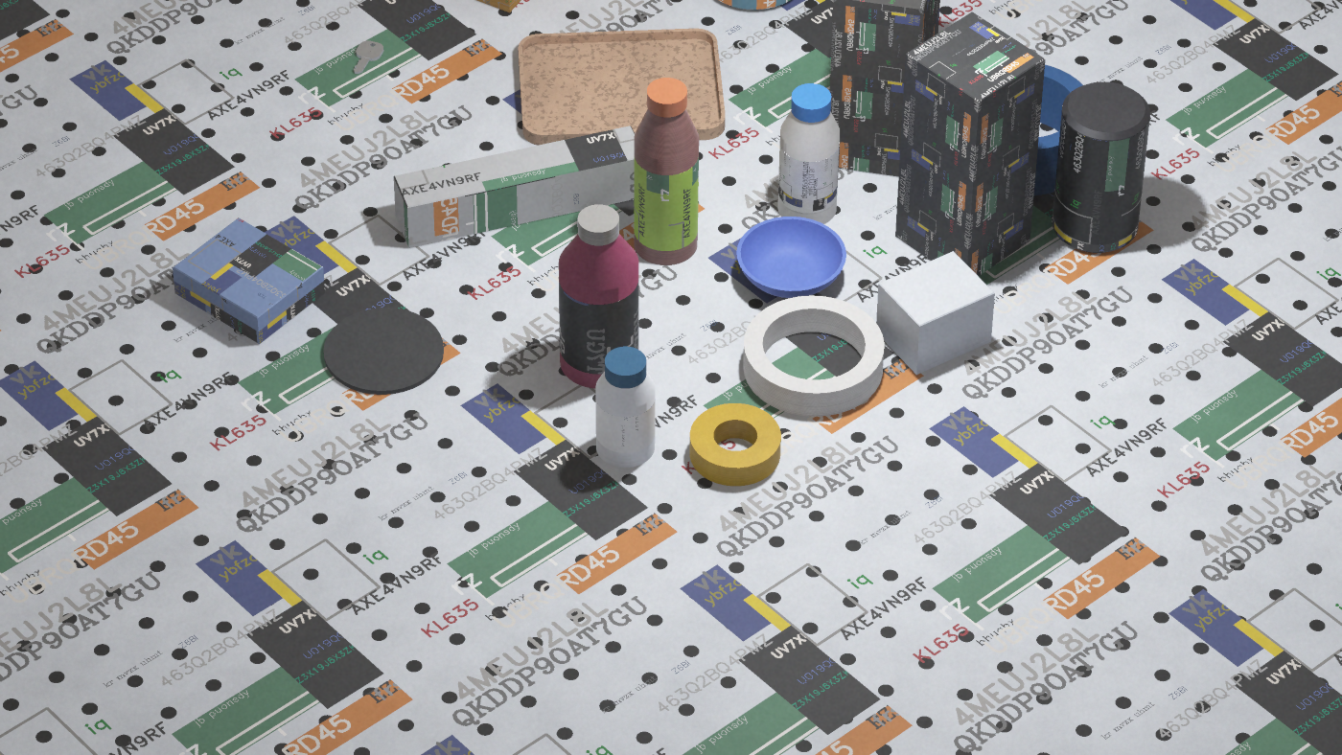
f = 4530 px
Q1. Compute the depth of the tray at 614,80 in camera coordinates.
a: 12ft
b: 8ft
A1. a

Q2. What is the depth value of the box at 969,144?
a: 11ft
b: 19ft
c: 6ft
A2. a

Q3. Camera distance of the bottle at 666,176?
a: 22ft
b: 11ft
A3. b

